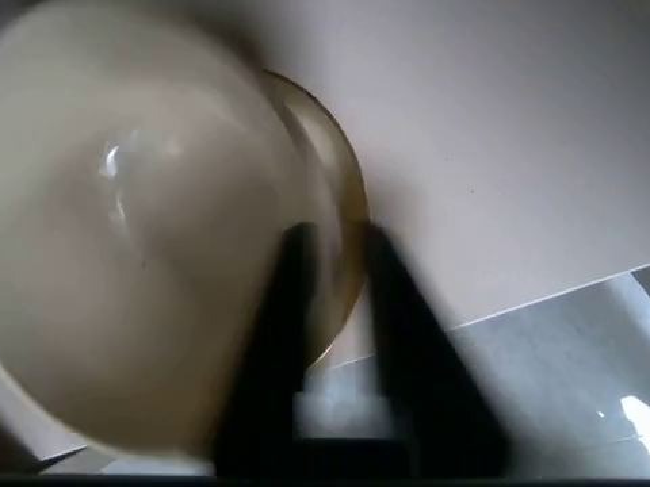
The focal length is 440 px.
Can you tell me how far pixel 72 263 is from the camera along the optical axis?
16.8 cm

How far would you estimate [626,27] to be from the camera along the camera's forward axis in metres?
0.166

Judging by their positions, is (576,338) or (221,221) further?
(576,338)

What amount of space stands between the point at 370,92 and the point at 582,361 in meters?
0.495

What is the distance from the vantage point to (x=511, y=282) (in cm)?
17.5

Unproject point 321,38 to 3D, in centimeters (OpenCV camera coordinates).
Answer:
(-0.2, -8.7, 18.7)

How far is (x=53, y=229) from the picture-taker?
6.46 inches

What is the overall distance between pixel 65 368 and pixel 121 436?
0.035 meters

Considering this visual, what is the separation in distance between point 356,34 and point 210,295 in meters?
0.124

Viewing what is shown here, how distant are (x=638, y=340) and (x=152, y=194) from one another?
565mm

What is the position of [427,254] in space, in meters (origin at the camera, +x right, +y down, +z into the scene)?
(0.042, 0.005, 0.186)

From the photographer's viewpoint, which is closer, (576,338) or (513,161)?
(513,161)

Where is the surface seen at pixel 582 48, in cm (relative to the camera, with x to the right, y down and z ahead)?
(9.7, -7.4, 17.0)

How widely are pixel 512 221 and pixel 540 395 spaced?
0.464 meters

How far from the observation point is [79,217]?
16.8 centimetres

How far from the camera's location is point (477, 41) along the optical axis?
0.591 feet

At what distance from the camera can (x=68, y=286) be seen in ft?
0.545

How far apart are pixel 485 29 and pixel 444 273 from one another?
9.9cm

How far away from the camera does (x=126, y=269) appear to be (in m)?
0.176

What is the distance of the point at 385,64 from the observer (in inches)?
7.35
